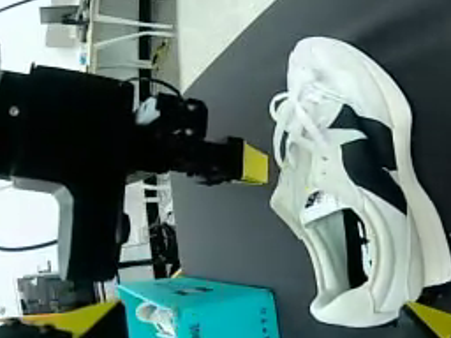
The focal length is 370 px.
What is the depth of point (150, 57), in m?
3.549
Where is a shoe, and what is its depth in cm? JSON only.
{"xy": [347, 196], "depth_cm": 27.3}
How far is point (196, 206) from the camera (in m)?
0.750
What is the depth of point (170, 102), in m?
0.190
